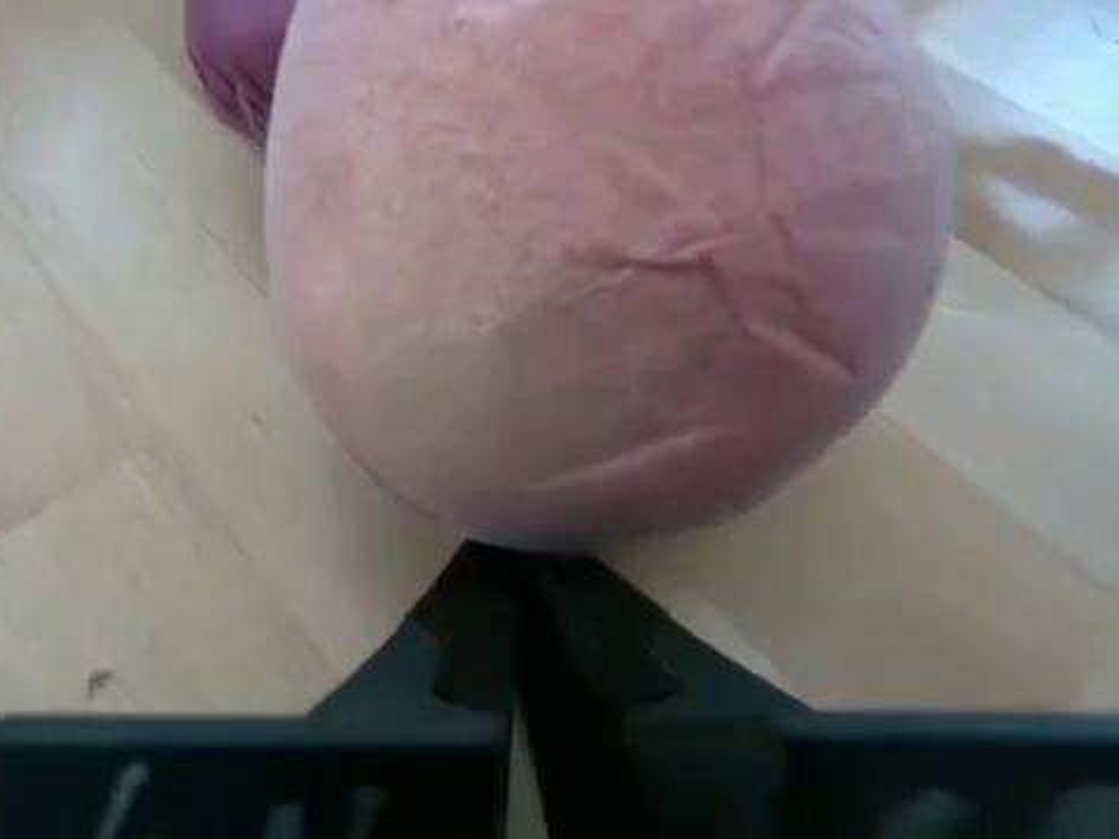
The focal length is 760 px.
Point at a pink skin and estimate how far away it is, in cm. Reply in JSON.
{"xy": [610, 195], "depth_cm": 7.0}
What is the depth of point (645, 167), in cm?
6.9
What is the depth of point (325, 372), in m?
0.082
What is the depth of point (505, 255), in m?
0.072
